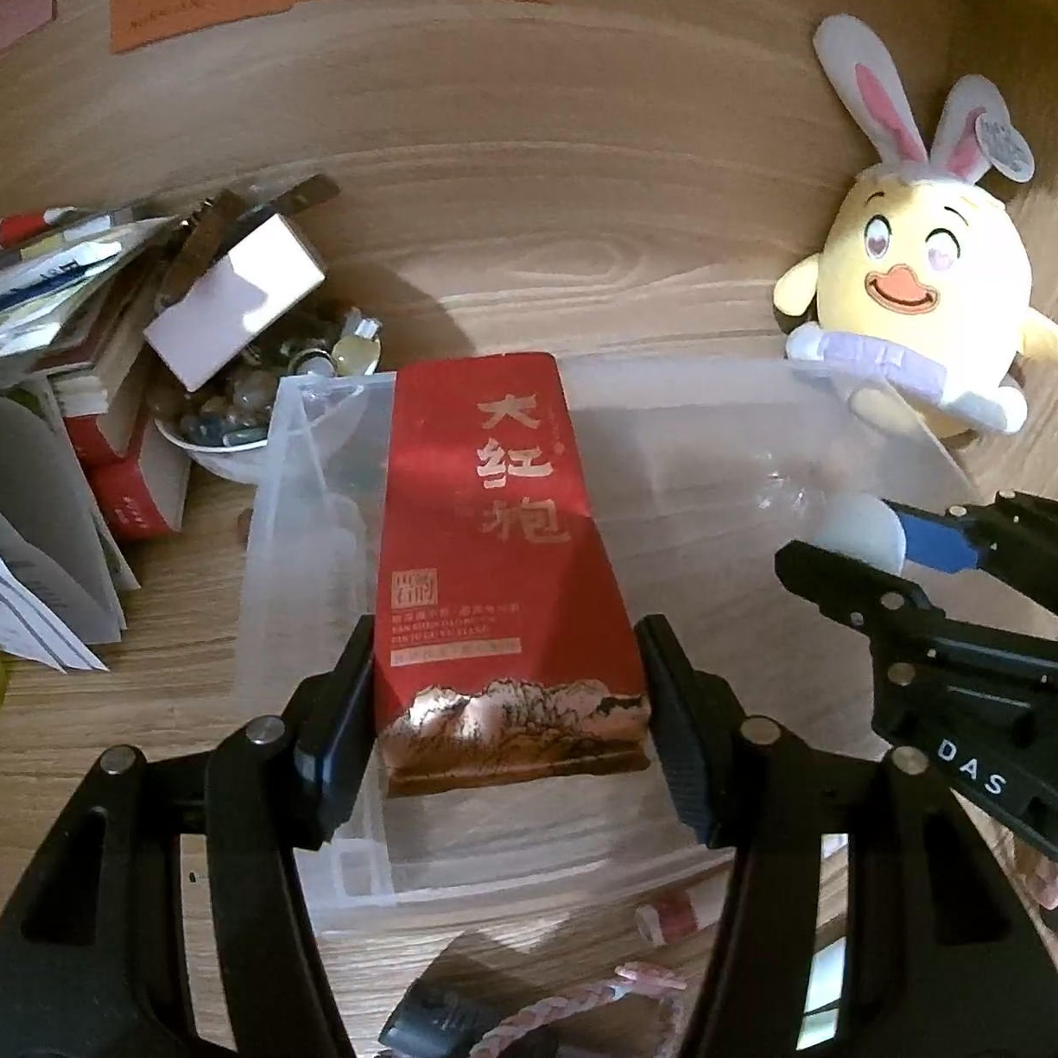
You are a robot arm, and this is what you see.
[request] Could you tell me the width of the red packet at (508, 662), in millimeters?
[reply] 51 millimetres
